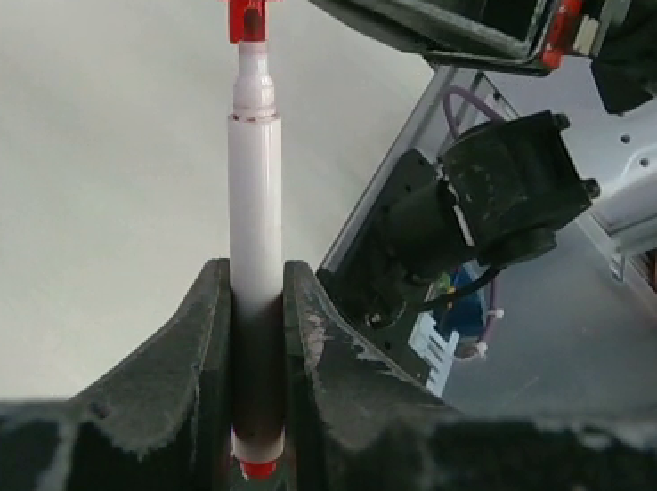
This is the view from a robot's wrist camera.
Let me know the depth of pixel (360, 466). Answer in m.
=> 0.044 m
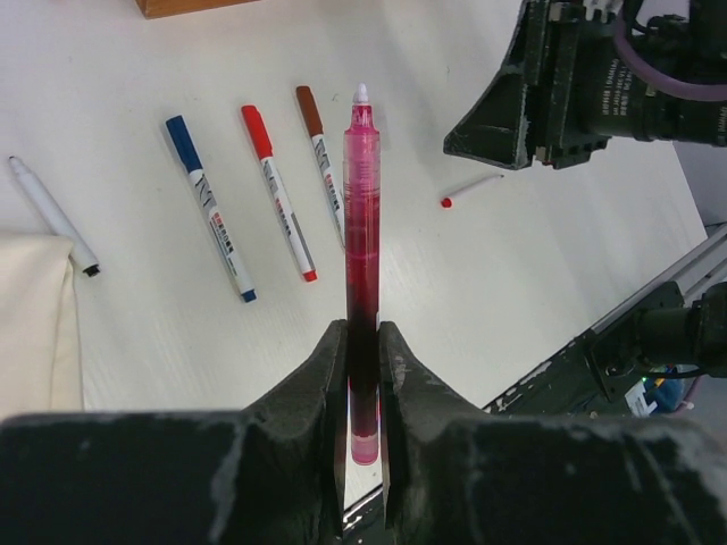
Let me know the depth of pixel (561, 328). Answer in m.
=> 0.466 m
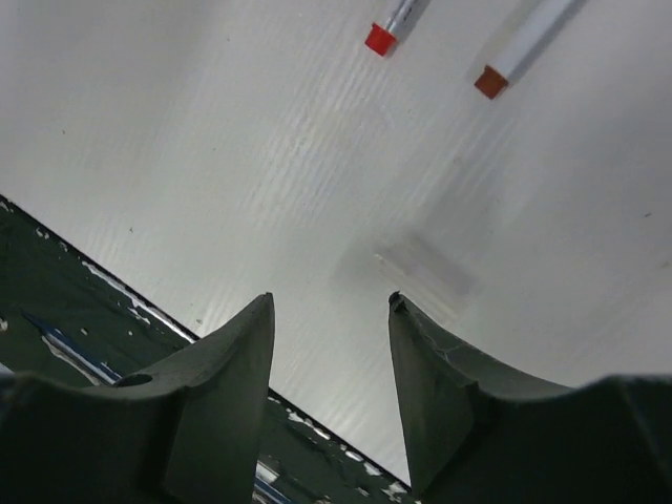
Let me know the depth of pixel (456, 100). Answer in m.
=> 0.152 m
